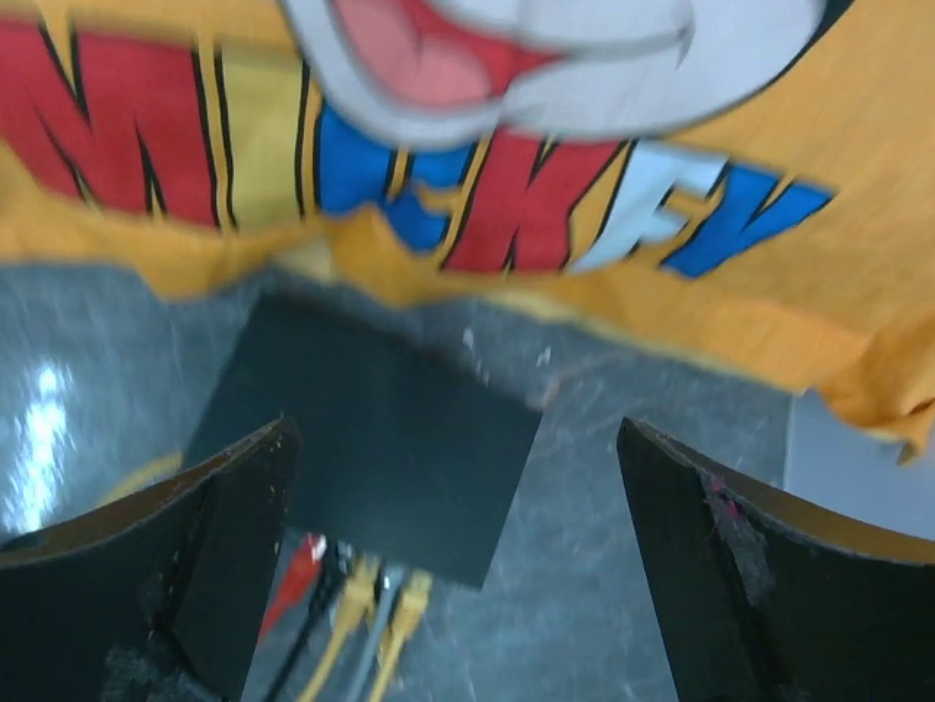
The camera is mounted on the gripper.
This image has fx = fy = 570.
Operator: How far is the yellow plug seen at (x=414, y=600) in front of your fingers, counting only the gripper's forward direction?
Robot: 12mm
Operator: In the photo, does the yellow plug seen at (x=414, y=600) appear to the left of the hand?
Robot: yes
